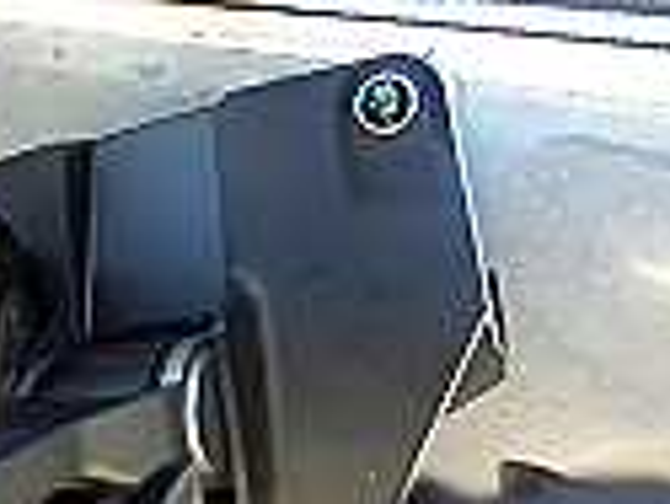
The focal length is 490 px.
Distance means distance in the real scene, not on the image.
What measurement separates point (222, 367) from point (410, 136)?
10.15 inches

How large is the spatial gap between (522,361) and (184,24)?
0.71 m

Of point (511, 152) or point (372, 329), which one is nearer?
point (372, 329)

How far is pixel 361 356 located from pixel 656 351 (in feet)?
1.43

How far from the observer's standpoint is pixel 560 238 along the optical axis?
2.165 feet

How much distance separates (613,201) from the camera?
25.59 inches

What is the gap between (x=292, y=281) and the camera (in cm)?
44.1

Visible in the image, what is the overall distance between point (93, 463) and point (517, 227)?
57.0 cm

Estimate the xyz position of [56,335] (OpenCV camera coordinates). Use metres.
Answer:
(-0.294, 0.088, 0.483)

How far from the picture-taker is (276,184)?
1.493 feet

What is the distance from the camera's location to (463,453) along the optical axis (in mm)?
673

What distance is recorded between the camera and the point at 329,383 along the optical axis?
1.383 feet

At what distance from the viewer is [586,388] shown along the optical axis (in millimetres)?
651

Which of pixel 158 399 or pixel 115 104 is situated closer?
pixel 158 399

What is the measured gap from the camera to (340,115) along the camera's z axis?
447 millimetres

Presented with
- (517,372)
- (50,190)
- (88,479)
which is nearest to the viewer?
(88,479)

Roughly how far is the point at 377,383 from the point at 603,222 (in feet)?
1.35

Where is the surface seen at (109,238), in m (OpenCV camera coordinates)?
(-0.258, -0.015, 0.532)

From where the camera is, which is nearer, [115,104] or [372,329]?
[372,329]

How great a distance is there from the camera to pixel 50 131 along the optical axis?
0.77 meters

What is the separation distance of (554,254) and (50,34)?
863 millimetres

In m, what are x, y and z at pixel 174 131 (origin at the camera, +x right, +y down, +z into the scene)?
(-0.185, -0.139, 0.540)

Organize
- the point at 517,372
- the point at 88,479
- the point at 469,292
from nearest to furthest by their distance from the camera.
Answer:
the point at 88,479, the point at 469,292, the point at 517,372
